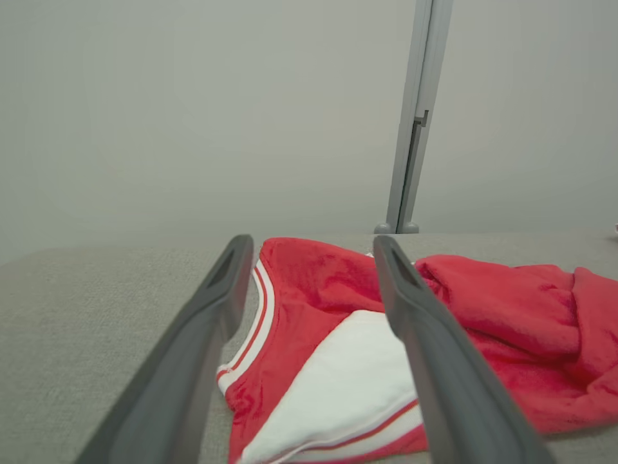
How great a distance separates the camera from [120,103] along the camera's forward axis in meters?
0.600

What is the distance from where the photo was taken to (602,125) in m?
0.647

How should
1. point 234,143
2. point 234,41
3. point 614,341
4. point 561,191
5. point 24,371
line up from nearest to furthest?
point 614,341 < point 24,371 < point 234,41 < point 234,143 < point 561,191

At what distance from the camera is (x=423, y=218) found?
2.458 feet

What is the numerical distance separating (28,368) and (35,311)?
0.268 feet

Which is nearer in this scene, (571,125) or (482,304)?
(482,304)

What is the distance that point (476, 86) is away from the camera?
609 millimetres

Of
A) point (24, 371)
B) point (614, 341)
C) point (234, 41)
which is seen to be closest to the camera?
point (614, 341)

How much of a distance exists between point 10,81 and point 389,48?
27.96 inches

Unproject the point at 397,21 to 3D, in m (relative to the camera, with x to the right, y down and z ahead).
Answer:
(0.161, -0.384, 0.551)

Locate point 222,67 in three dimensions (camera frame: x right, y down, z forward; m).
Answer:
(-0.161, -0.306, 0.579)

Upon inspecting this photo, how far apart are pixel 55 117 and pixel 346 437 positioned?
749mm

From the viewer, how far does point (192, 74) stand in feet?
1.910

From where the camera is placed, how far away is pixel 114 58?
564 millimetres

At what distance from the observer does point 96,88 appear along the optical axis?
0.586 meters

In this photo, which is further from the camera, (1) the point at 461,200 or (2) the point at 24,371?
(1) the point at 461,200

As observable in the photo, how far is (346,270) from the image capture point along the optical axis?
0.290 m

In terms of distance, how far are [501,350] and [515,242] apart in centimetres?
26.0

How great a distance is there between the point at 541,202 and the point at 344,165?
49.9 centimetres

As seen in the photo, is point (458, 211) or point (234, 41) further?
point (458, 211)

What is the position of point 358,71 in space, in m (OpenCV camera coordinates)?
(0.094, -0.308, 0.589)

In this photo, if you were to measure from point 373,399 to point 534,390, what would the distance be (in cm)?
12.0

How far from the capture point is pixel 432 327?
0.071 metres
